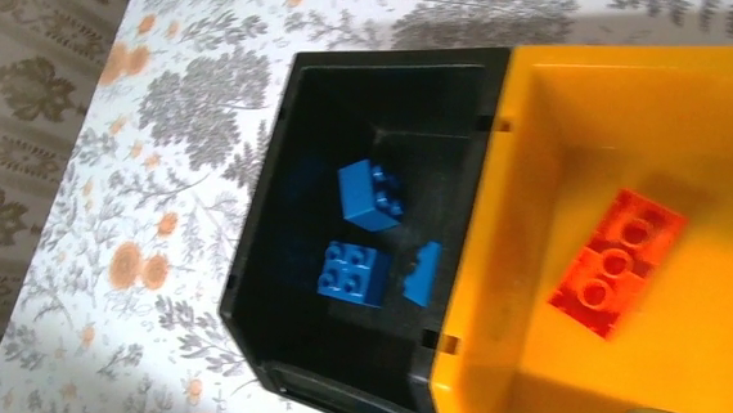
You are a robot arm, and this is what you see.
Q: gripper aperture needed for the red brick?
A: Around 1.2 inches across.
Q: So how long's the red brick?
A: Probably 2.4 inches.
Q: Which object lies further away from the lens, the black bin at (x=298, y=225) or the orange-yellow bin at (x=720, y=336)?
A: It's the black bin.
